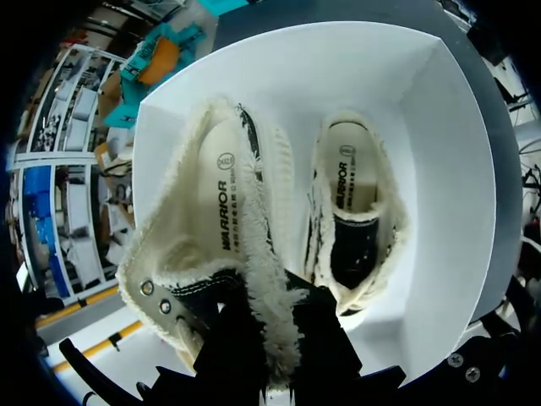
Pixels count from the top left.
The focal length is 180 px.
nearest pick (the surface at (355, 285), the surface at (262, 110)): the surface at (355, 285)
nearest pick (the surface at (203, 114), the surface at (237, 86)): the surface at (203, 114)
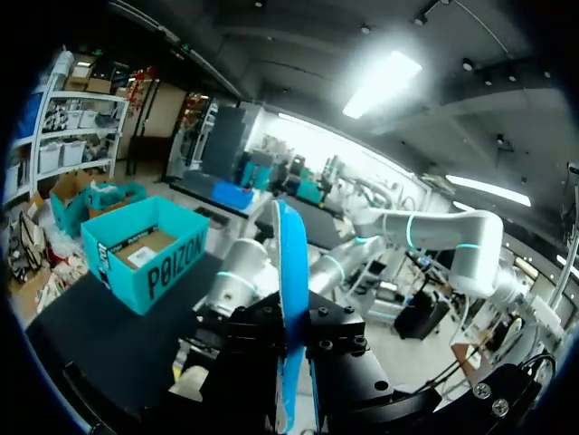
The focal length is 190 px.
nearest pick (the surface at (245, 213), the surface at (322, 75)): the surface at (245, 213)
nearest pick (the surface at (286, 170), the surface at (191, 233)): the surface at (191, 233)
